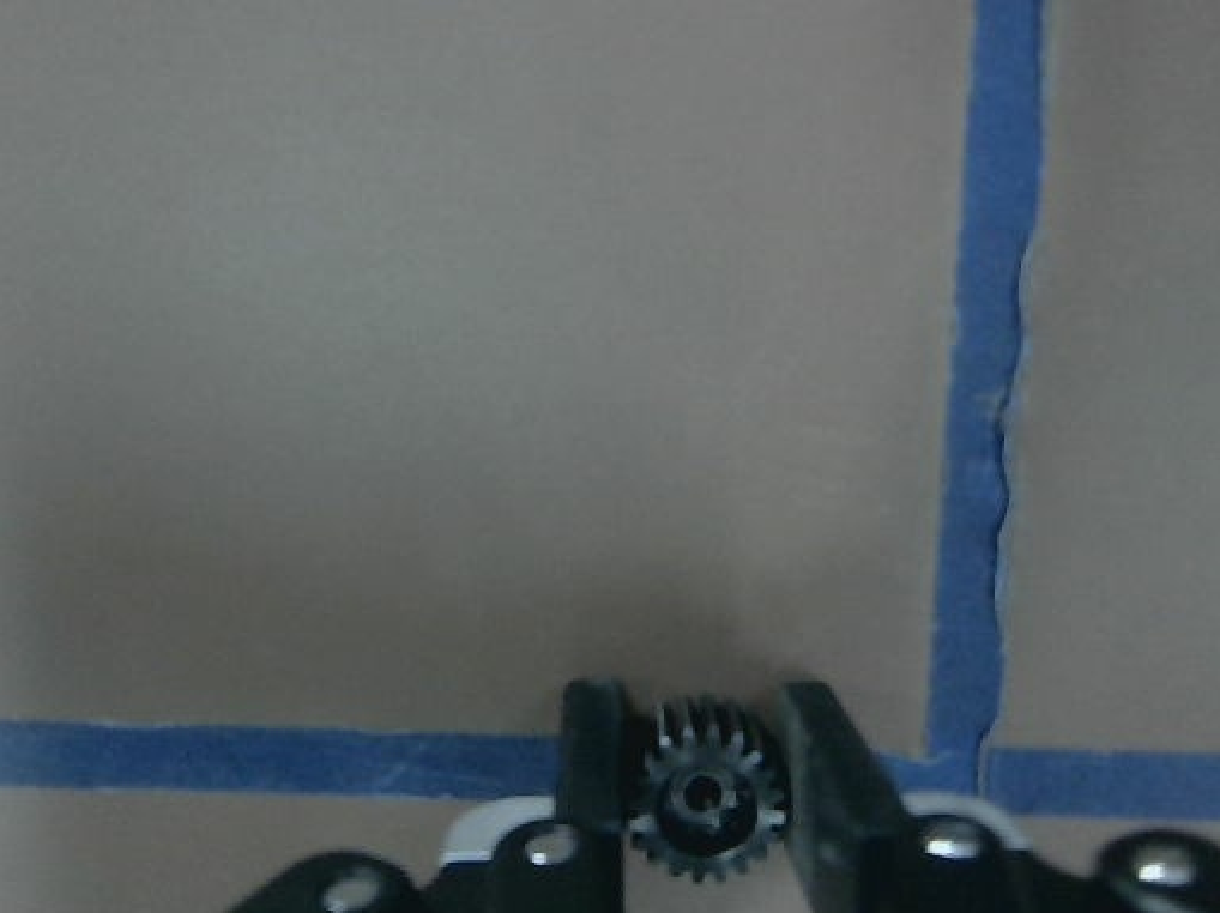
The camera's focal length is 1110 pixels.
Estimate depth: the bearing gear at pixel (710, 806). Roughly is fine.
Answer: approx. 14 centimeters
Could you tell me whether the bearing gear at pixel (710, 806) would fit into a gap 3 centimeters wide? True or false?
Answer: true
